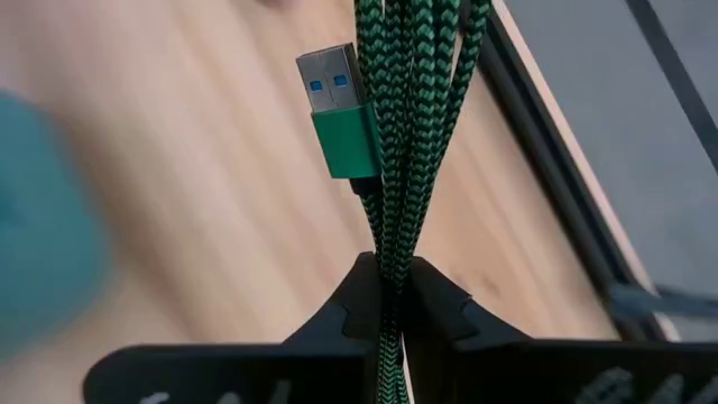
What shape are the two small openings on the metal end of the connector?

They are roughly square.

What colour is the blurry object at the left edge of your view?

Teal blue

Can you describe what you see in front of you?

A bundled green braided USB cable is held between two black gripper fingers, with its green and metal connector pointing upward. Behind it is a blurred light wooden surface, with a teal object on the left and a grey area with a dark edge on the right.

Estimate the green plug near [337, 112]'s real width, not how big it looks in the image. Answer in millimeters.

14 mm

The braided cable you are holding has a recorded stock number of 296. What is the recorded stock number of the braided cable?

Its recorded stock number is 296.

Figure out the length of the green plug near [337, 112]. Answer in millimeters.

29 mm

